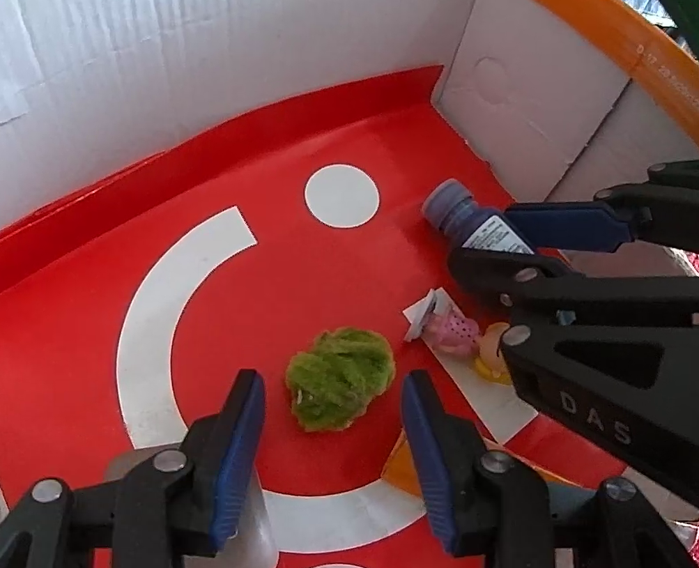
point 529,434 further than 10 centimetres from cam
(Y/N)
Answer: Y
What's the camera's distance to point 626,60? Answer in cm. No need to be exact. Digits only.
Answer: 12
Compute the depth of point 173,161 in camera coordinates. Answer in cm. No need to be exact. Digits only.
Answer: 15
